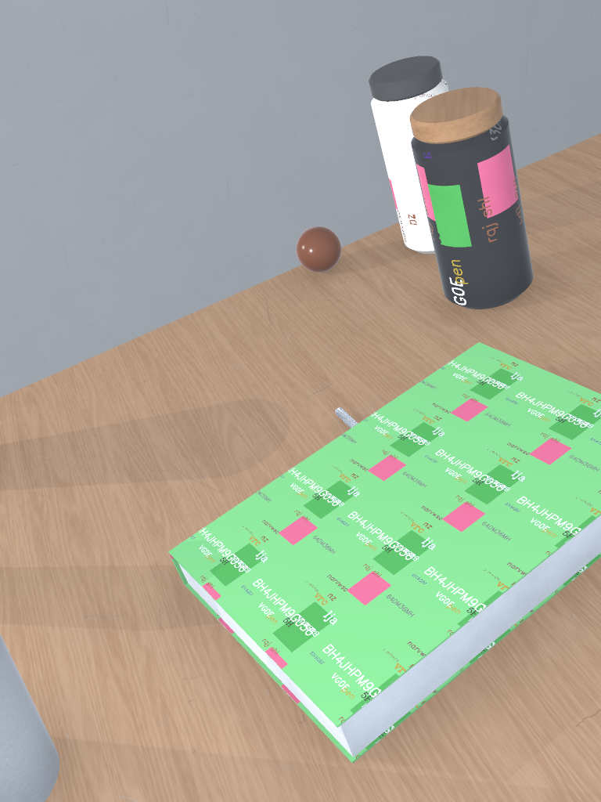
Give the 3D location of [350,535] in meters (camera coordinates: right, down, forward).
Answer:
(0.027, 0.073, 0.523)

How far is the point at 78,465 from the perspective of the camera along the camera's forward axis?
2.312 feet

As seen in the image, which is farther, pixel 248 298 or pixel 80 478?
pixel 248 298

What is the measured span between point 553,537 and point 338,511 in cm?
12.2

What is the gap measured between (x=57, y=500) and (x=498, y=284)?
0.353 m

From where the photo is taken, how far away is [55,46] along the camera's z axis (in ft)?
3.182

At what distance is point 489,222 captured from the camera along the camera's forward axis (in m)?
0.676

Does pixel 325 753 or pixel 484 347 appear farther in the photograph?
pixel 484 347

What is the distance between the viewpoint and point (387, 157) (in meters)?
0.776

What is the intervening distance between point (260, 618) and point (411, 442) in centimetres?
14.7

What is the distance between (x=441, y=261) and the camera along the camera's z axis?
71.4 cm

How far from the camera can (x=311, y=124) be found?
110.3 cm

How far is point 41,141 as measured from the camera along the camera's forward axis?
100.7cm

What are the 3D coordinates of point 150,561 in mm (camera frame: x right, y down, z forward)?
(-93, 100, 595)

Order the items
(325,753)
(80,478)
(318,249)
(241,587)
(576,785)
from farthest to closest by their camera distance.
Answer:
(318,249) → (80,478) → (241,587) → (325,753) → (576,785)

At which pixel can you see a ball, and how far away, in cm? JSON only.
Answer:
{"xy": [318, 249], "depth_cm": 81.8}

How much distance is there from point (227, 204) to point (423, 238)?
1.222 ft

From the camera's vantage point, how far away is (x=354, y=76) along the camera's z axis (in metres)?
1.096
